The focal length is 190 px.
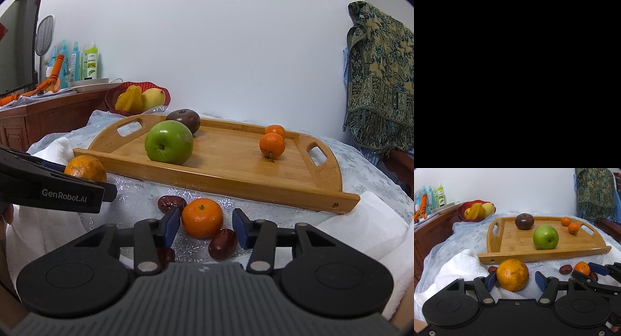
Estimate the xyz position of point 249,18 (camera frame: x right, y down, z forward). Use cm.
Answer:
(18.0, -58.1, 58.7)

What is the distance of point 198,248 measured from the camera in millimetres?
139

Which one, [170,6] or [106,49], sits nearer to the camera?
[170,6]

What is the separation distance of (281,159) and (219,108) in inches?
20.65

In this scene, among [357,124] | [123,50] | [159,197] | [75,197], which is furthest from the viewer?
[123,50]

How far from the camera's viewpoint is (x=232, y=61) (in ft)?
2.223

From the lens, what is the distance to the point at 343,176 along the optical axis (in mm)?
267

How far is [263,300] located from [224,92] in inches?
30.21

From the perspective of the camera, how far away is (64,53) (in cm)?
48.0

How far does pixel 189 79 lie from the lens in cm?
74.0

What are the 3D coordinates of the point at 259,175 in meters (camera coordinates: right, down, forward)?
(0.071, 0.014, 0.239)

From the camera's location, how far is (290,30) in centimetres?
57.3

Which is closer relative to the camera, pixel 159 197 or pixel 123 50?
pixel 159 197

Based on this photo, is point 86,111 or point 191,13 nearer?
point 86,111

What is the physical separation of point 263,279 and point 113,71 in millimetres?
983

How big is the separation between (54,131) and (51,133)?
0.053 metres

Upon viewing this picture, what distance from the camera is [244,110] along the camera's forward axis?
0.745 m

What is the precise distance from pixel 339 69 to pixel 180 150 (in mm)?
788

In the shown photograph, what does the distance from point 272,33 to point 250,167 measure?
2.138 feet

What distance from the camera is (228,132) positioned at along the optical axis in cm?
40.4

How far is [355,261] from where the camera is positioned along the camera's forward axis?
0.156 ft

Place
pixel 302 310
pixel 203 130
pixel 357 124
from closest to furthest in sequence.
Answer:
pixel 302 310, pixel 203 130, pixel 357 124

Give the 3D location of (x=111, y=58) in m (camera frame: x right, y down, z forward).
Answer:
(-0.444, -0.511, 0.750)
